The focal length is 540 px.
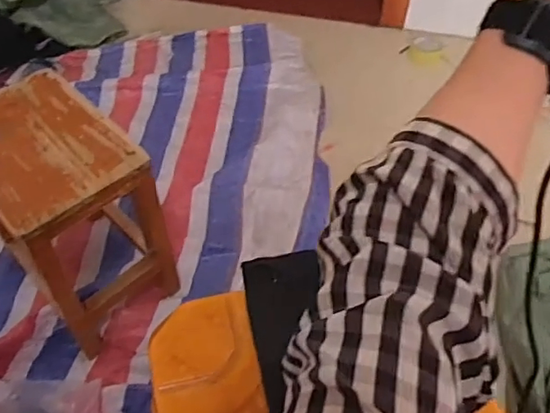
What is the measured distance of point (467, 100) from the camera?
352 mm

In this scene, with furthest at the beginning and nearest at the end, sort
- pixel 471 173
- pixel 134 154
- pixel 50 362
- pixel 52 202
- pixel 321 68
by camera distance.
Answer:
pixel 321 68 > pixel 50 362 > pixel 134 154 > pixel 52 202 > pixel 471 173

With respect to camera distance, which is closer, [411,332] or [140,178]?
[411,332]

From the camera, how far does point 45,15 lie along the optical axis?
1.772m

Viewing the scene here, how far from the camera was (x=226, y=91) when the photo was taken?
161.9 centimetres

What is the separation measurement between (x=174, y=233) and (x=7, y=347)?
0.433 meters

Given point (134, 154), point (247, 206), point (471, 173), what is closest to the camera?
point (471, 173)

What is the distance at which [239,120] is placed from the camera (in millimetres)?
1524

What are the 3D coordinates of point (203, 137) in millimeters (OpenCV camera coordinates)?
(-203, -193, 1487)

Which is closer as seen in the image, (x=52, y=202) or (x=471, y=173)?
(x=471, y=173)

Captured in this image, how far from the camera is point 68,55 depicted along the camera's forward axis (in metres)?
1.771

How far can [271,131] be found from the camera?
1.506m

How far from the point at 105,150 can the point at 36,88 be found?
0.247 meters

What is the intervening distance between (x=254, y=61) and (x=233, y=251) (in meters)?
0.752

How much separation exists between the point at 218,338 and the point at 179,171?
924 mm

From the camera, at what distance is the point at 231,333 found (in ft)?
1.707

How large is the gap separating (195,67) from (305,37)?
1.247ft

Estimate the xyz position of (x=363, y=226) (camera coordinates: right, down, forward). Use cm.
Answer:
(5.0, 1.1, 31.6)

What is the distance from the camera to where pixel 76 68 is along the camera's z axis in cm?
169.2

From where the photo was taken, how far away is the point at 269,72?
1683 millimetres

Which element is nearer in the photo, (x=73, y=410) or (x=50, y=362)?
(x=73, y=410)

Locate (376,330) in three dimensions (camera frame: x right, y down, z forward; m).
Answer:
(0.045, 0.056, 0.252)

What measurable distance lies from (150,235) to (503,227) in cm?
72.6
